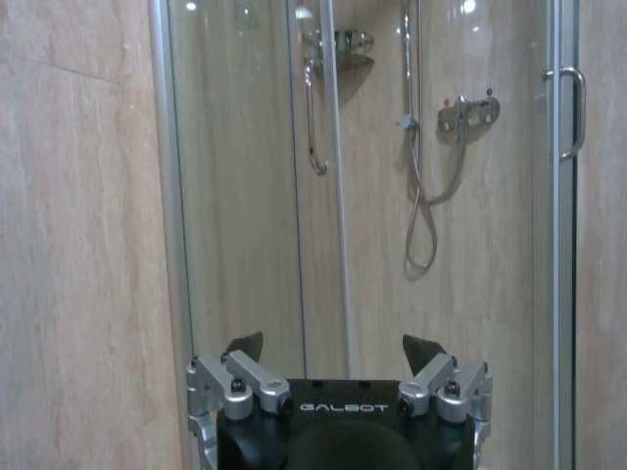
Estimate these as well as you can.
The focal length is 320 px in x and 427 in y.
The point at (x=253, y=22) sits 67.0 centimetres from the camera.
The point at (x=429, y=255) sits 128.3 centimetres from the camera.
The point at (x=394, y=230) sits 134.9 centimetres from the camera.
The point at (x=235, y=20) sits 69.6 centimetres from the camera.
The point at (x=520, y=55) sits 111.6 centimetres from the camera.
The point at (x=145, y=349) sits 75.4 centimetres from the camera.
